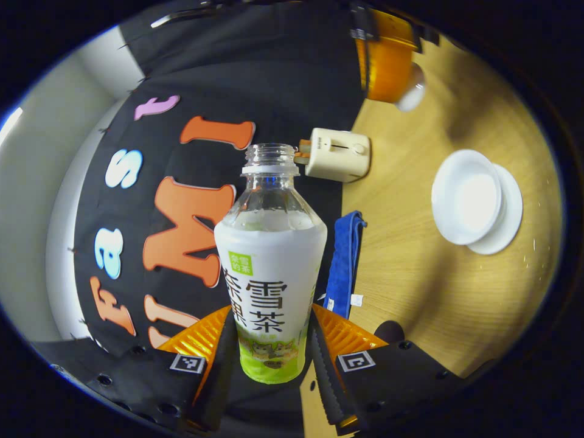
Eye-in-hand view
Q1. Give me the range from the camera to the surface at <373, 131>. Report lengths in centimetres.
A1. 43.9 cm

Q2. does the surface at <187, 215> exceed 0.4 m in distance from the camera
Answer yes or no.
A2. Yes

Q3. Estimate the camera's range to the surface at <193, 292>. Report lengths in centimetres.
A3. 52.5 cm

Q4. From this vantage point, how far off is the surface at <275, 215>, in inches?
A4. 3.4 in

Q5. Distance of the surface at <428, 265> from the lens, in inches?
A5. 8.4 in

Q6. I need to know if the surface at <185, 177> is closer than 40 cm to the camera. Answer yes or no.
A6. No

